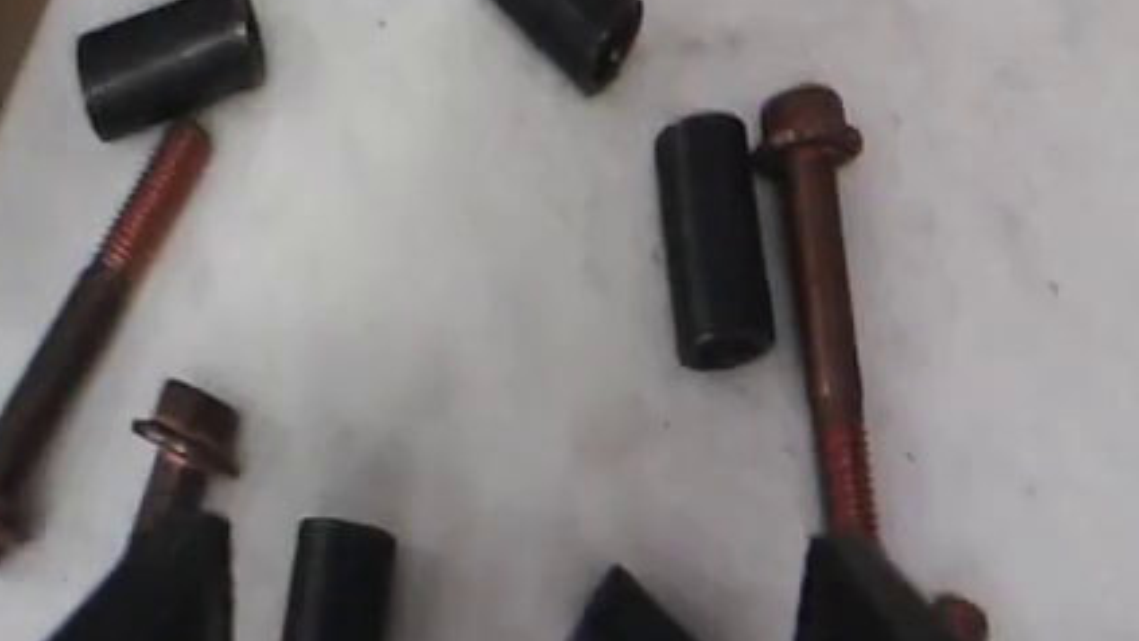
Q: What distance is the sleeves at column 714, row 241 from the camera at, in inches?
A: 7.9in
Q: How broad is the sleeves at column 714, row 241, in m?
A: 0.015m
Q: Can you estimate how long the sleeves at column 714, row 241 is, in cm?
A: 4.0cm
